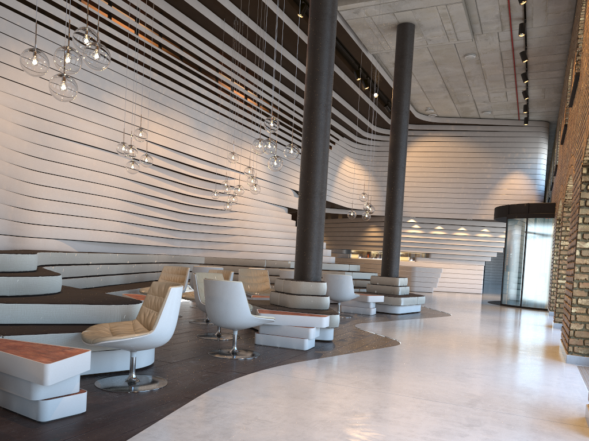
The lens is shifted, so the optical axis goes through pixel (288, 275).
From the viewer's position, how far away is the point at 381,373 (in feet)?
15.2

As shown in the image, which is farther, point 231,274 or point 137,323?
point 231,274

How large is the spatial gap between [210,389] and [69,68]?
237 cm

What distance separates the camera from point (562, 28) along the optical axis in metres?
10.7

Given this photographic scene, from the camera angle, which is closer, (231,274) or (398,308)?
(231,274)

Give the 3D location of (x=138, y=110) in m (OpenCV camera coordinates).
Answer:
(-2.52, -2.77, 8.51)

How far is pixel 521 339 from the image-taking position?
747 cm

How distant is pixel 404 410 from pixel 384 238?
7.60 m

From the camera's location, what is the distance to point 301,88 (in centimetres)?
1320

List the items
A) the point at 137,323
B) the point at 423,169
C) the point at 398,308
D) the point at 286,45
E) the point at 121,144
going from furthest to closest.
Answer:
the point at 423,169 > the point at 286,45 > the point at 398,308 > the point at 121,144 > the point at 137,323

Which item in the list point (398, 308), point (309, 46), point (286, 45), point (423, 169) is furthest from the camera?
point (423, 169)

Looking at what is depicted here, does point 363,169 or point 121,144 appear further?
point 363,169

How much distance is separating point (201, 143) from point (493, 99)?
990cm

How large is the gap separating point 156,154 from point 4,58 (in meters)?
3.03

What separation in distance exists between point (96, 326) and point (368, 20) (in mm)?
9248

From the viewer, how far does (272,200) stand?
12.9 m

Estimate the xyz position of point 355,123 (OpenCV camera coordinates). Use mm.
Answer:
(2228, -5081, 16975)

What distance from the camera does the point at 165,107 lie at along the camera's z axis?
29.9 ft

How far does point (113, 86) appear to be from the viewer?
7979 millimetres

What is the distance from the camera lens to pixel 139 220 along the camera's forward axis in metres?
9.06

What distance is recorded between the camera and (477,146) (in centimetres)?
1774

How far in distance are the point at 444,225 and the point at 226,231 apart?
33.5 ft

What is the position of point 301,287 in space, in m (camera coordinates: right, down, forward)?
(0.17, 0.16, 6.54)
